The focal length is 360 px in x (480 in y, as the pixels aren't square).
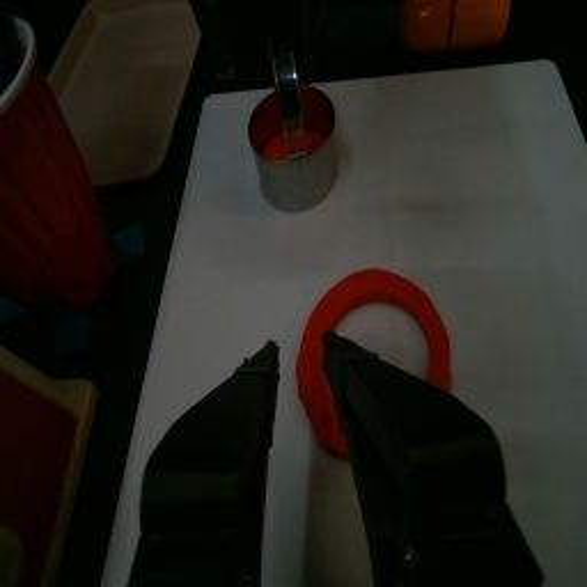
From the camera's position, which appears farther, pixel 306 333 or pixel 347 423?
pixel 306 333

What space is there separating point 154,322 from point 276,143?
124 millimetres

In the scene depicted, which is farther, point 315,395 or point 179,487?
point 315,395

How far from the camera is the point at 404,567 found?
0.079m

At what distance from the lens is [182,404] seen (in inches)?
7.96

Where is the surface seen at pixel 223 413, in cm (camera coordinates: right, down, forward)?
(-1.7, 2.2, 8.9)

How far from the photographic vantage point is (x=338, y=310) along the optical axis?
0.200 meters

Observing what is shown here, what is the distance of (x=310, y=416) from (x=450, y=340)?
0.081m

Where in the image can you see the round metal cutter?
(299, 154)

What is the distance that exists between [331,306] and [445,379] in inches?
2.57

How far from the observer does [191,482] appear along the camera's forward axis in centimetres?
7.0

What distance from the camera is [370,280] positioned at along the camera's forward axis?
0.203m

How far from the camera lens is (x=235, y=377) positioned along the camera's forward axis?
0.110m

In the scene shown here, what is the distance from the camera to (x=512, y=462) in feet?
0.537

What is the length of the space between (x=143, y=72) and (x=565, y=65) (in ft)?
1.170

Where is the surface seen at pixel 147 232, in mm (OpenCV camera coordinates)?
(-106, -34, 260)

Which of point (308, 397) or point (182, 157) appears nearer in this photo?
point (308, 397)

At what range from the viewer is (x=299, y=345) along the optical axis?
0.205 meters
